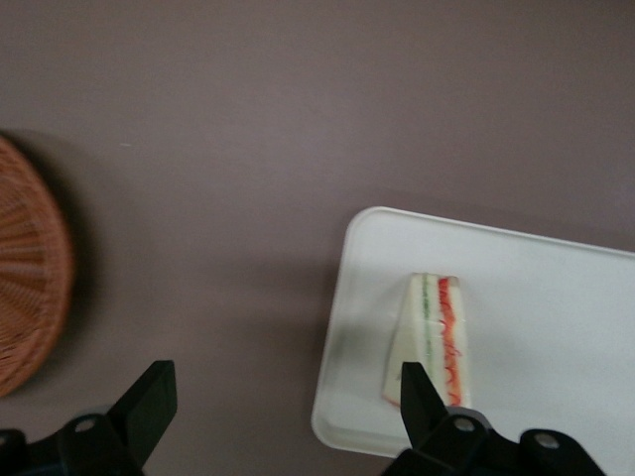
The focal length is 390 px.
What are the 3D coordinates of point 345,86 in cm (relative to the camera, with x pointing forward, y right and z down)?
(38.0, 2.5, -15.5)

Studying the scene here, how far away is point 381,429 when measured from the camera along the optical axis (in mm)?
415

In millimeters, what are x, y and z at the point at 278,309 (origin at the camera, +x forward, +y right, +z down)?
(405, -44, 70)

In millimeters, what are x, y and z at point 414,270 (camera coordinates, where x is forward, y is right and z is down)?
(398, 97, 28)

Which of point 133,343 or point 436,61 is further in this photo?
point 133,343

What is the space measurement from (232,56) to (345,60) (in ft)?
0.366

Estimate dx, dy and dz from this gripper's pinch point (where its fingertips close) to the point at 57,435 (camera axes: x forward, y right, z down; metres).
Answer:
(-0.062, -0.058, -0.001)

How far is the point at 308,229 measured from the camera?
0.396 m

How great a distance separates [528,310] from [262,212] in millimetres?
296

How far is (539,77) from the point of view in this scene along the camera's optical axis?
378 mm

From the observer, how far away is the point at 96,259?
39.9cm

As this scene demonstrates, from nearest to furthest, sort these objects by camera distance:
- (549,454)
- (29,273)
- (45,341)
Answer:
1. (549,454)
2. (45,341)
3. (29,273)

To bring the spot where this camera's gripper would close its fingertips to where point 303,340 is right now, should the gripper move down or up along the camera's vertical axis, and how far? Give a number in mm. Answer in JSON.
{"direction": "down", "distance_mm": 51}

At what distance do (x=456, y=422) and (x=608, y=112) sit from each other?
0.413 metres

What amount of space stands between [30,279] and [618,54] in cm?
62.7

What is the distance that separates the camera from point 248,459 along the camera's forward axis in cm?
42.3

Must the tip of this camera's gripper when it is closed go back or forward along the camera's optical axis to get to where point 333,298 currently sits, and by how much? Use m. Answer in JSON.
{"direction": "forward", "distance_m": 0.240}

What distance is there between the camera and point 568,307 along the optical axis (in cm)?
40.0

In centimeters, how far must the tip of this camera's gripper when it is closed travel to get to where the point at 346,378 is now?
26.6

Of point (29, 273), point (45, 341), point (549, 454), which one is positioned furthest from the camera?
point (29, 273)

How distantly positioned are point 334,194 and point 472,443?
313 mm

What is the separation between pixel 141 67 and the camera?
1.244 feet

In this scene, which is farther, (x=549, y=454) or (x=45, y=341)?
(x=45, y=341)

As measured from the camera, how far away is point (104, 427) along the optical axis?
104 mm

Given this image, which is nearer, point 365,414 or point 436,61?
point 436,61

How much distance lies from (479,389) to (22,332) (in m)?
0.480

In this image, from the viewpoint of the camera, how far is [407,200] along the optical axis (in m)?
0.392
